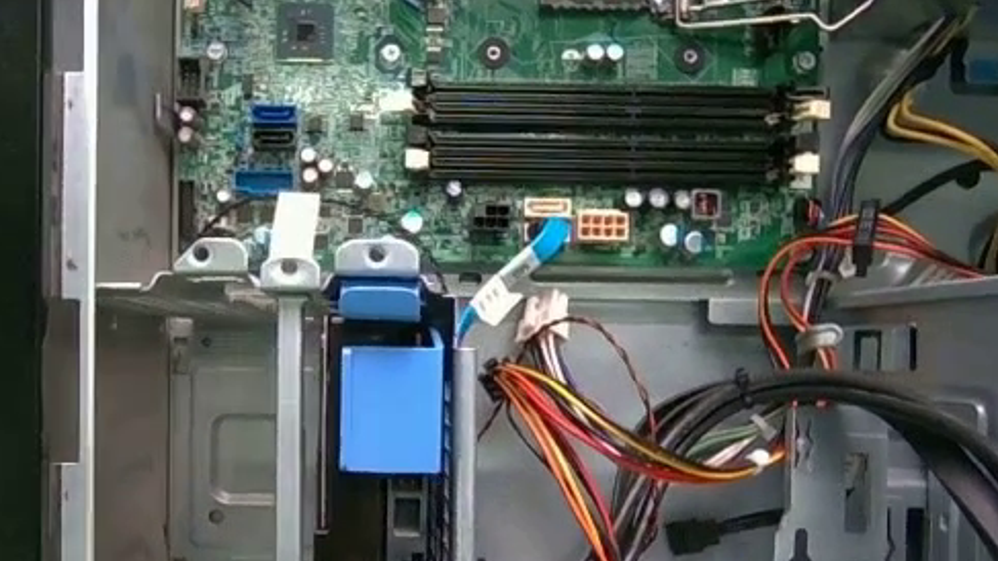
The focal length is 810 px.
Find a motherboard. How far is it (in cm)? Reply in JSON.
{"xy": [431, 41], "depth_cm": 30.5}
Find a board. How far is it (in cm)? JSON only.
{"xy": [345, 80], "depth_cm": 30.5}
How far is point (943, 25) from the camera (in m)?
0.290
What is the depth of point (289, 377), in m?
0.171
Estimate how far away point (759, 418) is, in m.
0.279
